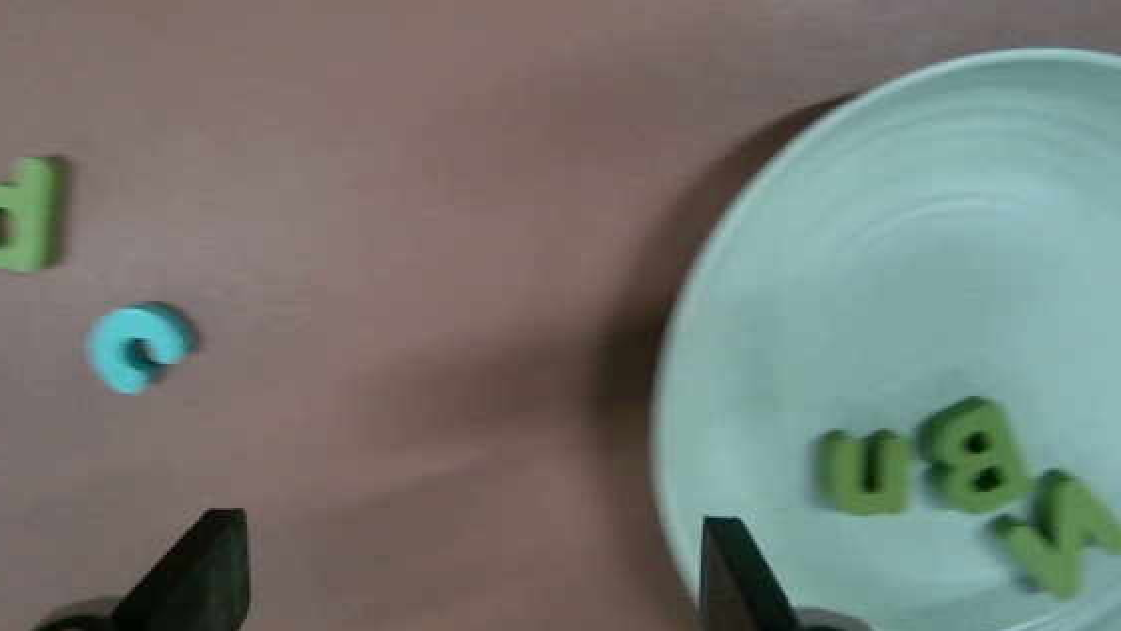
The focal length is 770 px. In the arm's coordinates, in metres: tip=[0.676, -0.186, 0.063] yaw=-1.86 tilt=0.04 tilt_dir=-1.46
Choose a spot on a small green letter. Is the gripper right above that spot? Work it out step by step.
Small green letter: pixel (865, 470)
Spot straight below the gripper: (482, 453)
Error right in the image ≈ 0.114 m
Error up in the image ≈ -0.008 m
Image right, in the arm's axes = (cos(yaw), sin(yaw)) = (cos(-1.86), sin(-1.86)) = (-0.285, -0.958)
Image up, in the arm's axes = (-sin(yaw), cos(yaw)) = (0.958, -0.285)
Move = error right × image right + error up × image up = 0.114 × (-0.285, -0.958) + (-0.008) × (0.958, -0.285) = (-0.040, -0.107) m
New position = tip + move = (0.676, -0.186) + (-0.040, -0.107) = (0.636, -0.293) m
Distance to move = √((-0.040)² + (-0.107)²) = 0.114 m
Lined up (within 0.02 m)? 0.114 ≥ 0.02, so no
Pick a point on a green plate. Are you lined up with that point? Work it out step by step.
Green plate: pixel (944, 243)
Spot straight below the gripper: (482, 453)
Error right in the image ≈ 0.136 m
Error up in the image ≈ 0.059 m
Image right, in the arm's axes = (cos(yaw), sin(yaw)) = (cos(-1.86), sin(-1.86)) = (-0.285, -0.958)
Image up, in the arm's axes = (-sin(yaw), cos(yaw)) = (0.958, -0.285)
Move = error right × image right + error up × image up = 0.136 × (-0.285, -0.958) + 0.059 × (0.958, -0.285) = (0.018, -0.147) m
New position = tip + move = (0.676, -0.186) + (0.018, -0.147) = (0.694, -0.333) m
Distance to move = √(0.018² + (-0.147)²) = 0.148 m
Lined up (within 0.02 m)? 0.148 ≥ 0.02, so no
